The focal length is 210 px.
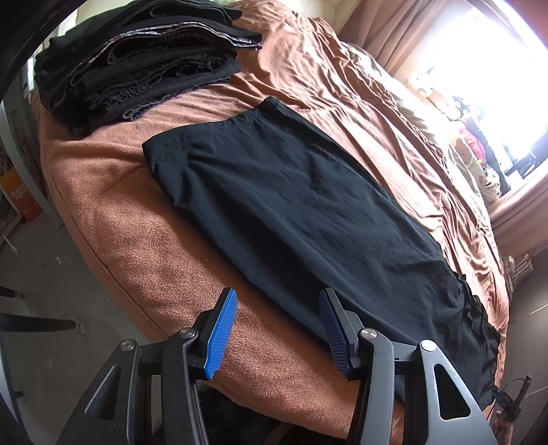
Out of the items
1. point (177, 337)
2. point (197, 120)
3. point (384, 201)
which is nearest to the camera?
point (177, 337)

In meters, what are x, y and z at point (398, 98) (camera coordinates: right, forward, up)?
(0.554, 0.674, 0.623)

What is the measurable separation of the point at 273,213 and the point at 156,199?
102mm

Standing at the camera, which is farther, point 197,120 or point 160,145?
point 197,120

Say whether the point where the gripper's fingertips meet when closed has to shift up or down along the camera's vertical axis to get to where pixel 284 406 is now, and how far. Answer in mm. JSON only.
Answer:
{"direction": "down", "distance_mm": 94}

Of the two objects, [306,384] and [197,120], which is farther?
[197,120]

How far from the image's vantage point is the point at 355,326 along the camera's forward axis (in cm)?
8.3

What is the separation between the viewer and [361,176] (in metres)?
0.281

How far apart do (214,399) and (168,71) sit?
0.650 m

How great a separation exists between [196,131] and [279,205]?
11.8cm

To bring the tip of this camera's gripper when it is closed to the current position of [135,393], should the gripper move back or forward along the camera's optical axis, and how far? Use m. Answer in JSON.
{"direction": "back", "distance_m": 0.087}

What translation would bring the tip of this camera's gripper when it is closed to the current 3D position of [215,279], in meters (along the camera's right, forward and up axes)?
(-0.042, 0.016, 0.004)

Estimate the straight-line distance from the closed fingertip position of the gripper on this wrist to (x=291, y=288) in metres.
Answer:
0.031

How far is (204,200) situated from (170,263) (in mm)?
58

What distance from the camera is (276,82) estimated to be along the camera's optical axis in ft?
1.245

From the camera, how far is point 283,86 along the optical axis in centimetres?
38.5

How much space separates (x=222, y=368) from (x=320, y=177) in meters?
0.223

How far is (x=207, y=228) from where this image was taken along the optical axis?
0.154 meters

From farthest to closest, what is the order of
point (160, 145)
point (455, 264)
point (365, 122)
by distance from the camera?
point (365, 122), point (455, 264), point (160, 145)

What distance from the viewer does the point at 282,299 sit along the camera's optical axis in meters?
0.152

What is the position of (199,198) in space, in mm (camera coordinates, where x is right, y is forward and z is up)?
(-61, 163, 32)

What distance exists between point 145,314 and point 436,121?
148.6 cm

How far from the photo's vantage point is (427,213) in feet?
1.253

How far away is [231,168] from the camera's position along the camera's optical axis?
0.636ft

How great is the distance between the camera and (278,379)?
130 mm

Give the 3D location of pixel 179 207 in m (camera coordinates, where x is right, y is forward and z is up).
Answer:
(-0.076, 0.154, 0.024)

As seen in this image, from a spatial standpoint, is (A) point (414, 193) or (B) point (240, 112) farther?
(A) point (414, 193)
